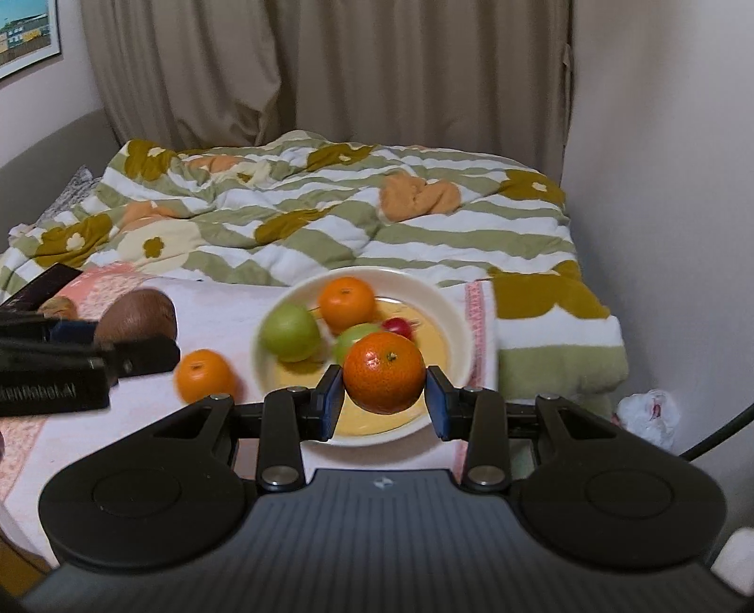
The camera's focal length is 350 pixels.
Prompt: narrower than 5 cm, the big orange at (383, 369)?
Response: yes

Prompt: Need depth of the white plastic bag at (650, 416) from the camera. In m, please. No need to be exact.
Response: 0.49 m

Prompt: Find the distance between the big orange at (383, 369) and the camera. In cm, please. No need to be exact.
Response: 13 cm

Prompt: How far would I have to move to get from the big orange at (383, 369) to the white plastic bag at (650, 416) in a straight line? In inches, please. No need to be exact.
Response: 26 in

